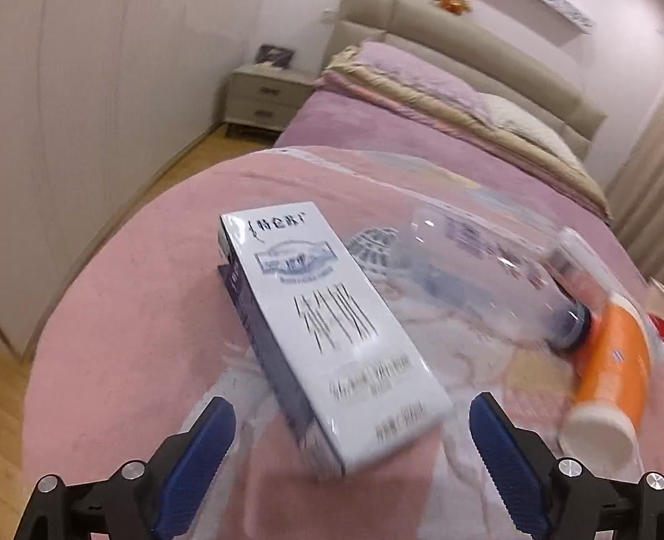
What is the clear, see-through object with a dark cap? A plastic bottle
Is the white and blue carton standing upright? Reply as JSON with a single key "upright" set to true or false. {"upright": false}
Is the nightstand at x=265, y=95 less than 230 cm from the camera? Yes
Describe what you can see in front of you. My gripper's two fingers are at the bottom of the view, on either side of a white and blue carton lying on a pink patterned surface. To the right of the carton are a clear bottle with a dark cap and an orange container with a white end. Behind them is a bedroom with a bed covered in pink and a nightstand beside it.
